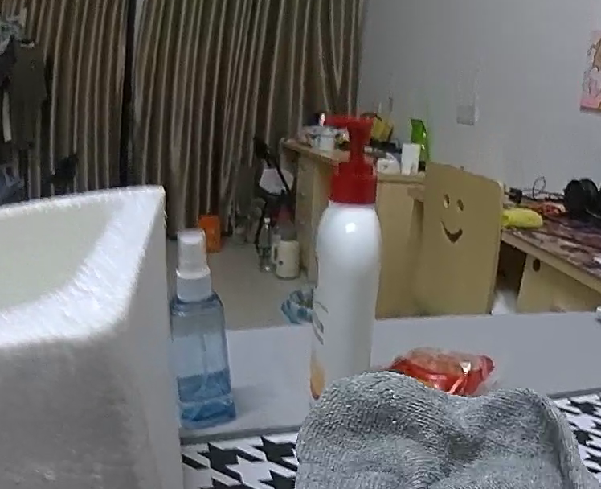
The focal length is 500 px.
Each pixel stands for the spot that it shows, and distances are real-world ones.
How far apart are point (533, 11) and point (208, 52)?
2.363m

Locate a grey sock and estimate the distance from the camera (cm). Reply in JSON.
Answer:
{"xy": [452, 449], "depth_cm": 11.2}

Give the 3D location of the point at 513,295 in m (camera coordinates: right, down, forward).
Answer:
(0.487, 0.105, 1.062)

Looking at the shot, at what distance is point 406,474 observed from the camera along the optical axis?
0.104 meters

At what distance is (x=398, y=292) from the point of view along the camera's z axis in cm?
187.6

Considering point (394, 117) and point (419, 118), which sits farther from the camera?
point (394, 117)

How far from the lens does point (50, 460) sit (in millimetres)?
95

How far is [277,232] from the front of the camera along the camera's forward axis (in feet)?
9.601

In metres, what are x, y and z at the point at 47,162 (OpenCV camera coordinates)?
(-1.888, -0.721, 3.330)

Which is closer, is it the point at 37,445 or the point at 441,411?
the point at 37,445

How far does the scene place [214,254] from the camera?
3.281 meters

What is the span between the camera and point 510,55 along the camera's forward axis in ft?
6.141

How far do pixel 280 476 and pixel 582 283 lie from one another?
741 mm

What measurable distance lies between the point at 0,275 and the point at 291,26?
3.697 m

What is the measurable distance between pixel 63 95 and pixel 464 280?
3261 millimetres

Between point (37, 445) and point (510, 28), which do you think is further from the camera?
point (510, 28)

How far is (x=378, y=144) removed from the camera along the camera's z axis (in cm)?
286.8

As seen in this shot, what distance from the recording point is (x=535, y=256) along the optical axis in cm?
90.4
